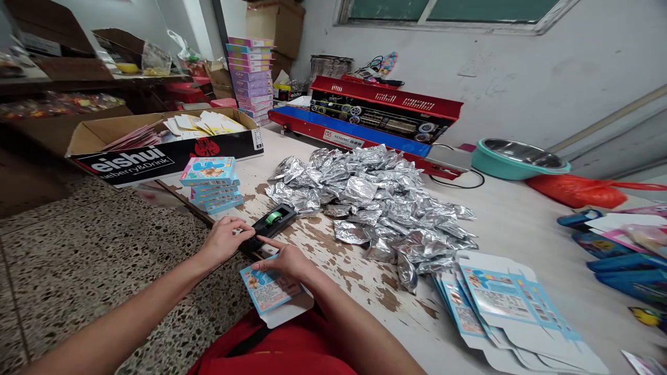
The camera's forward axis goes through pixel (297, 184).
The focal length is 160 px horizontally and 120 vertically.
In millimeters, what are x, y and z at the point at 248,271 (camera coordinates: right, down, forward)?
(-103, 241, 340)

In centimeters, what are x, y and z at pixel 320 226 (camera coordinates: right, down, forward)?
(6.7, 16.2, 47.2)

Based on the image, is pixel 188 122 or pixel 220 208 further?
pixel 188 122

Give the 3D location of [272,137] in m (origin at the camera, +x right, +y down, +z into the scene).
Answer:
(-0.134, -0.334, 0.864)

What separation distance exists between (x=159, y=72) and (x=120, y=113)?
69.9cm

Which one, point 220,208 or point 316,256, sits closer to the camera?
point 316,256

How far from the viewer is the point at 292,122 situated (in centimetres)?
82.7

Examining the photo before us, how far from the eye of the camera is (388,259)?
40.7 cm

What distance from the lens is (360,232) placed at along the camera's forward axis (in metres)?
0.455

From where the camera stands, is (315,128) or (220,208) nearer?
(220,208)

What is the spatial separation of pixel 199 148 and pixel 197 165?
0.215 m

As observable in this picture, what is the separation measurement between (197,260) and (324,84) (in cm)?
96.9

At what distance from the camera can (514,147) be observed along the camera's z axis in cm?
79.0

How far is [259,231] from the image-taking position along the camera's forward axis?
1.344 feet

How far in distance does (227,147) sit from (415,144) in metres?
0.945

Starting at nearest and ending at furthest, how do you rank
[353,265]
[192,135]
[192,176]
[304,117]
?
[192,176] → [353,265] → [192,135] → [304,117]

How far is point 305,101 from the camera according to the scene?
115.4 cm

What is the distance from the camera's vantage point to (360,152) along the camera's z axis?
1.931ft

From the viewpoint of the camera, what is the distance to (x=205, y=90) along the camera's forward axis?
8.229ft

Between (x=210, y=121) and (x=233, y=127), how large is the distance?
8.6 cm

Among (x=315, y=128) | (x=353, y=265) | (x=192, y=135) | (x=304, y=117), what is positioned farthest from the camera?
(x=304, y=117)

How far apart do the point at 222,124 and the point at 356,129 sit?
2.048 ft

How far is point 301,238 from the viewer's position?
44.2 centimetres
